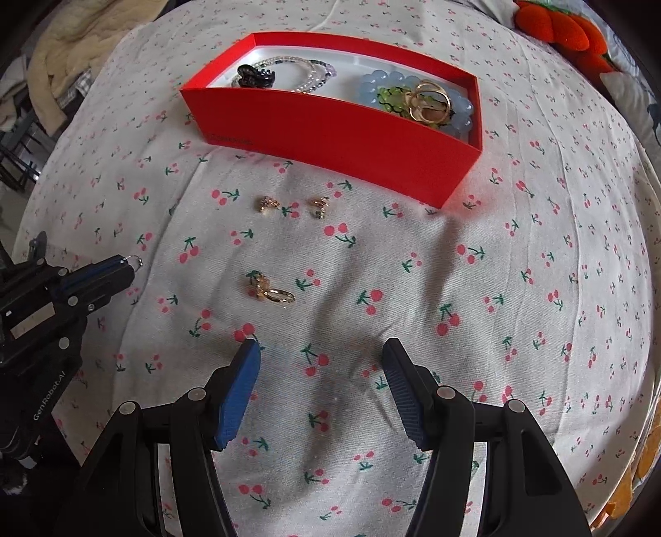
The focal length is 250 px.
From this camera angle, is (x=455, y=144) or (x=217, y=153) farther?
(x=217, y=153)

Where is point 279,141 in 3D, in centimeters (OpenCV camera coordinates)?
(-2.7, -8.5, 14.0)

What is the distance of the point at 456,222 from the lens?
13.4 centimetres

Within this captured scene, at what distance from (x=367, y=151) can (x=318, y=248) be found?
0.196ft

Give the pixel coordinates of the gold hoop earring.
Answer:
(269, 292)

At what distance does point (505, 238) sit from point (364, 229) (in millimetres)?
94

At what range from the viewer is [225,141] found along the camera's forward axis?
0.502ft

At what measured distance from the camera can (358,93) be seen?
126 millimetres

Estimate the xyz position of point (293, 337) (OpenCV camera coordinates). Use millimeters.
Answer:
(-15, 30, 125)

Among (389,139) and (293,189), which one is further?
(293,189)

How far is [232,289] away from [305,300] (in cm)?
4.1

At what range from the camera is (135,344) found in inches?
4.74

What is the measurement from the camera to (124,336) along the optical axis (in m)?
0.12

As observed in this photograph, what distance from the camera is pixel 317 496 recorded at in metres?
0.09

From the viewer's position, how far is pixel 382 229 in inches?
5.54

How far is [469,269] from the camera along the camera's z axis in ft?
0.42

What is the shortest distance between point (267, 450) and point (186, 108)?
0.27 metres

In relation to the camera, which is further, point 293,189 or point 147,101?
point 147,101
